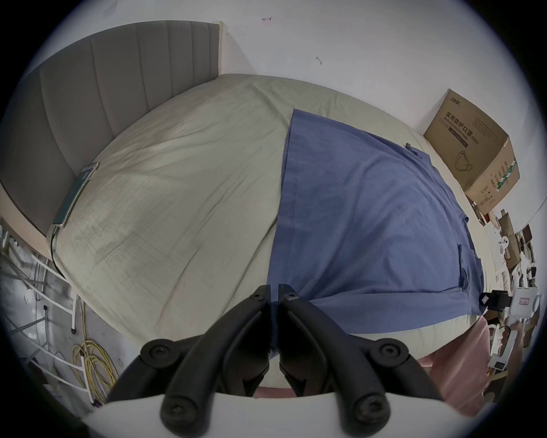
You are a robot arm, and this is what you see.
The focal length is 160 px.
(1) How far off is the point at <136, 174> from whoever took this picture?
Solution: about 19.9cm
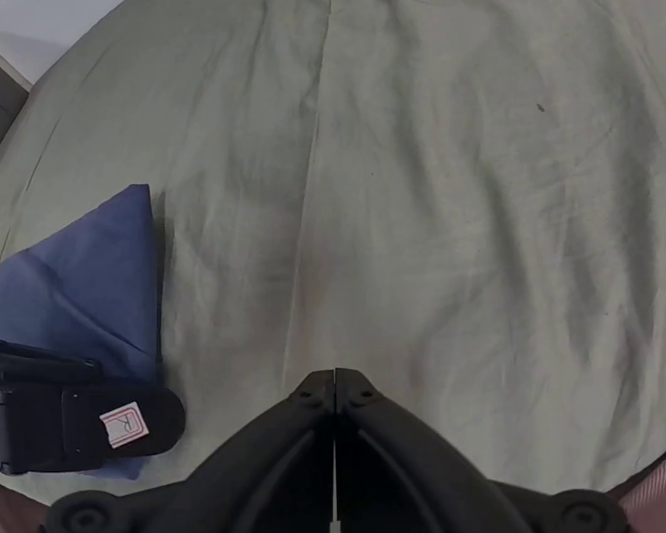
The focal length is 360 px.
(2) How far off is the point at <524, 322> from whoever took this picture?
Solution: about 13.2cm
